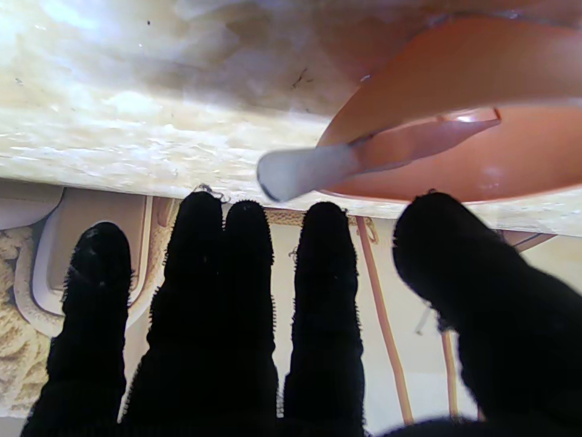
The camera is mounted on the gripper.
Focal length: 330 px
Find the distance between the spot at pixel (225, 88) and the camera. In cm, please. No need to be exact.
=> 14
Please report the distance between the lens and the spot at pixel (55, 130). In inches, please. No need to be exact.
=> 7
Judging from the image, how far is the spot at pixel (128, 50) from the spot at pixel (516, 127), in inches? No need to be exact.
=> 6
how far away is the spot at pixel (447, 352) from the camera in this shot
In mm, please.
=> 451
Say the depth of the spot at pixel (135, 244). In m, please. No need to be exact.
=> 0.33
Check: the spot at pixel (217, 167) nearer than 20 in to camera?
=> Yes.
